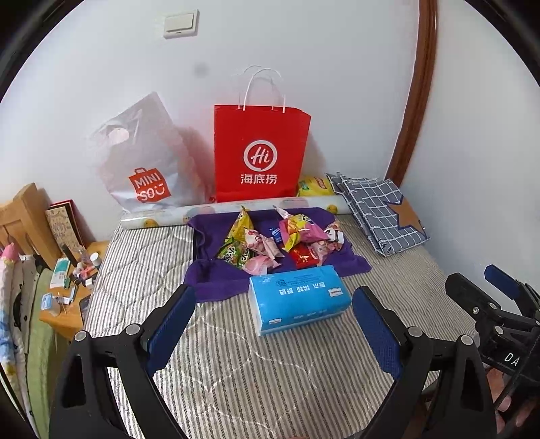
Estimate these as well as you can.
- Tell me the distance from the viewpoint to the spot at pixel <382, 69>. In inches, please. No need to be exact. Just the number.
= 18
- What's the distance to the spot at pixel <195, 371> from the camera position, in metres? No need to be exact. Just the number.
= 0.24
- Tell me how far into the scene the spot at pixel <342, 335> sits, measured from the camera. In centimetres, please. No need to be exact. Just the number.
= 32
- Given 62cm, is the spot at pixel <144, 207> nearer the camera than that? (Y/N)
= Y
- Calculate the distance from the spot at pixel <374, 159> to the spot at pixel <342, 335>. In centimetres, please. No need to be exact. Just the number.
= 66
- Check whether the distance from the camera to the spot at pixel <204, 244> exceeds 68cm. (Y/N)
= N
